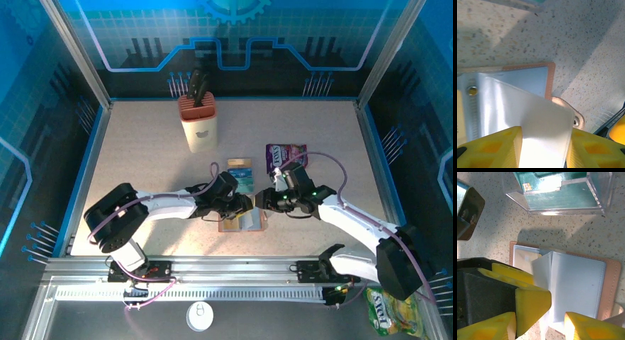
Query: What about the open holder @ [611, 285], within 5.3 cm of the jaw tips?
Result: nope
